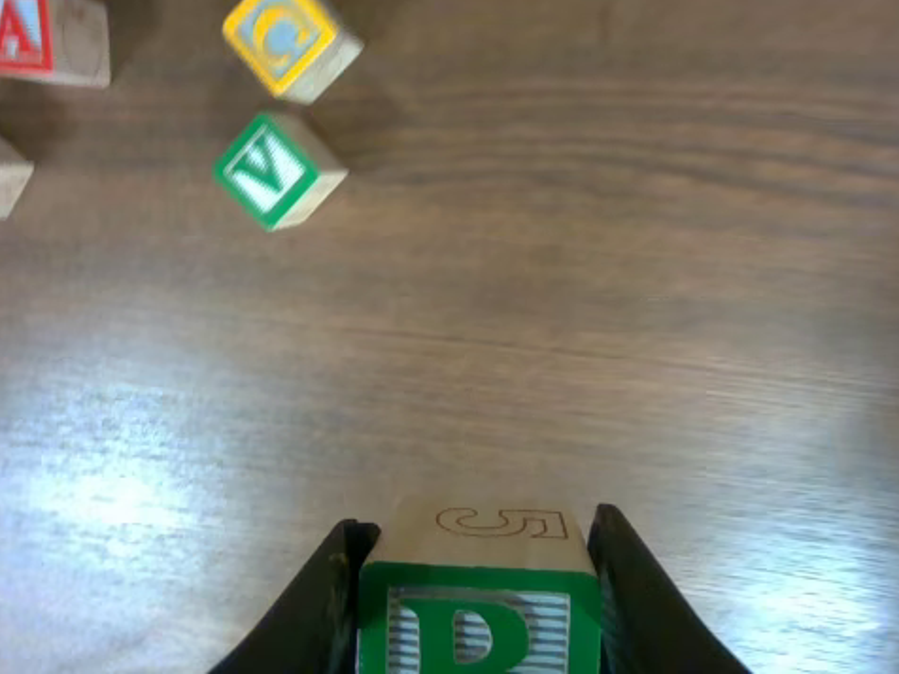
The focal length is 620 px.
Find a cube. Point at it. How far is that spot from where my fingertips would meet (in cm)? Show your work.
Where the fingertips would meet: at (459, 552), depth ~ 9.5 cm
Cube: at (478, 582), depth ~ 7.4 cm
Ahead = object depth - fingertip depth = 7.4 - 9.5 = -2.1 cm
Right of the fingertips ~ 0.3 cm
Down from the fingertips ~ -0.4 cm
Straight-line distance = sqrt(ahead**2 + right**2 + down**2) = sqrt((-2.1)**2 + 0.3**2 + (-0.4)**2) = 2.2 cm
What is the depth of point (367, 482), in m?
0.278
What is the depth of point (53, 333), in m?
0.280
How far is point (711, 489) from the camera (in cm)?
25.5
